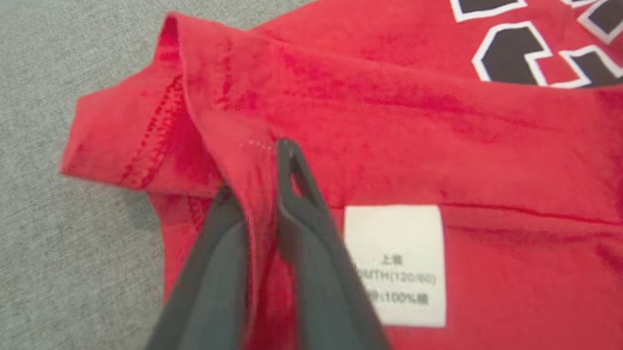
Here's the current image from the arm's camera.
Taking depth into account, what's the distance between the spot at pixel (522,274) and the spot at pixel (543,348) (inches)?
~0.7 in

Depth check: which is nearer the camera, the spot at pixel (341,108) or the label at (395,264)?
The label at (395,264) is the nearer one.

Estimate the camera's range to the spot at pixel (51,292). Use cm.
About 10.8 cm from the camera.

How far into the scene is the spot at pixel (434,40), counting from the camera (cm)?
I'd estimate 14.0 cm.

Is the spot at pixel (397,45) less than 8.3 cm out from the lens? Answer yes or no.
No.

